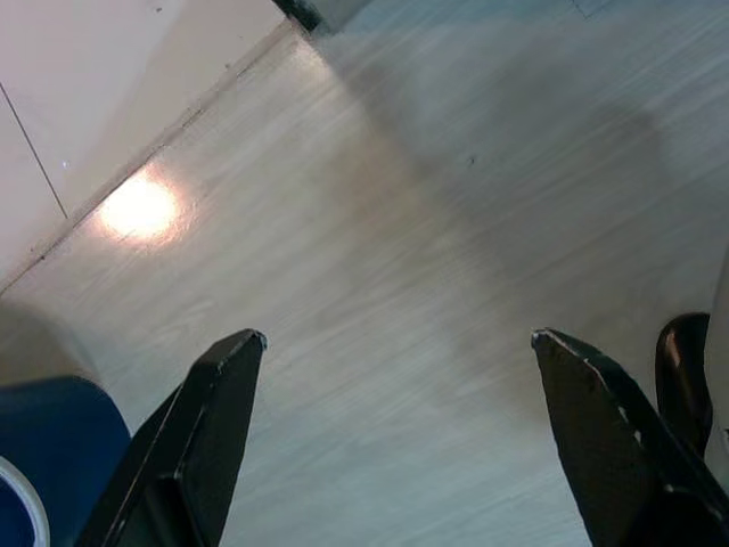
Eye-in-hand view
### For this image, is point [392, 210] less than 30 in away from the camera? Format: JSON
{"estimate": true}

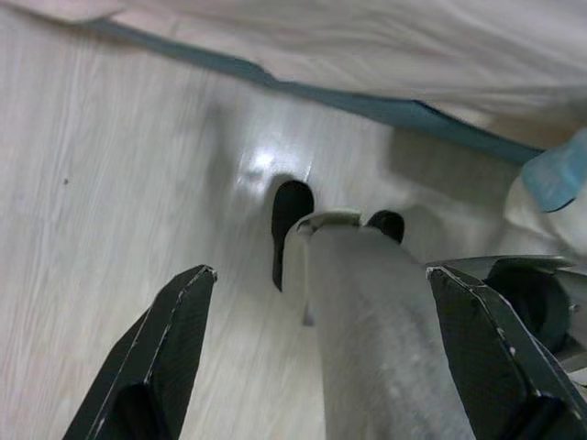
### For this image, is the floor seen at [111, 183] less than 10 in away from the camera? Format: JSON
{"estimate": false}

